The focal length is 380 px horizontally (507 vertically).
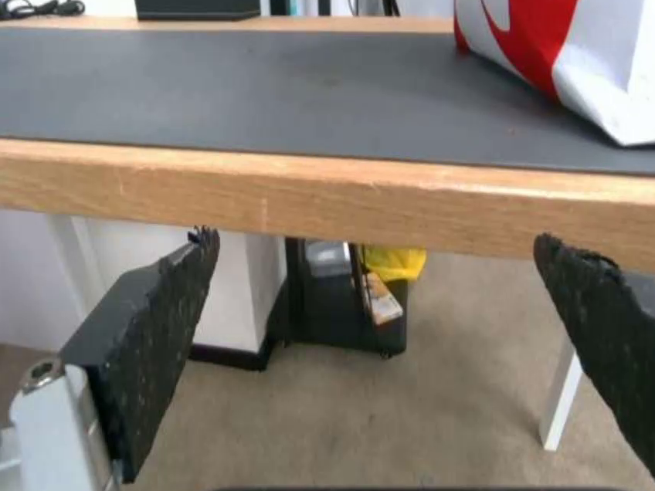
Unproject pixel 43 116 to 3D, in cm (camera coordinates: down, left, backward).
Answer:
(-6.4, 18.7, -25.6)

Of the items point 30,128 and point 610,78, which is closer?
point 610,78

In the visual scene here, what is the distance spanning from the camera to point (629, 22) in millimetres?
165

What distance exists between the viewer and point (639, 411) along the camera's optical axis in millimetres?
79

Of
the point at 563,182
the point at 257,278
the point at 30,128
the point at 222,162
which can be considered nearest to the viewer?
the point at 563,182

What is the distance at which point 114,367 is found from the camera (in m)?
0.075

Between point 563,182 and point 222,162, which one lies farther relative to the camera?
point 222,162

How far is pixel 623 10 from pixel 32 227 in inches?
55.02

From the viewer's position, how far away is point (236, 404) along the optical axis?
110.0 centimetres

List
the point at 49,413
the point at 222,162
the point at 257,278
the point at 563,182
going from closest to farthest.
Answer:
1. the point at 49,413
2. the point at 563,182
3. the point at 222,162
4. the point at 257,278

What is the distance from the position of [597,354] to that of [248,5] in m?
0.780

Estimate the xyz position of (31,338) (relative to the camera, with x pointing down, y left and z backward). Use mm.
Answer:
(238, 1007, -1321)

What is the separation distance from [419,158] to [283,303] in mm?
1139

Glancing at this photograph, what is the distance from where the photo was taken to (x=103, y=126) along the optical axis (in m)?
0.235

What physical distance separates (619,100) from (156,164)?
0.747ft

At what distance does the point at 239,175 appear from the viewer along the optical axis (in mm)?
181

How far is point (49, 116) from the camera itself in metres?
0.255

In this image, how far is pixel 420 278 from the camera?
4.916 feet

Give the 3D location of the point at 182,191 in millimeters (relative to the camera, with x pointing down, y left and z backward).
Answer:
(-20, 72, -190)

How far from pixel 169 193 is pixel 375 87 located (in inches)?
6.46

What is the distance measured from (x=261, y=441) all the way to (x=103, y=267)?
0.633 metres

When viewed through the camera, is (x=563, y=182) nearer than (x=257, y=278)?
Yes

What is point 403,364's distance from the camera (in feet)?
3.849
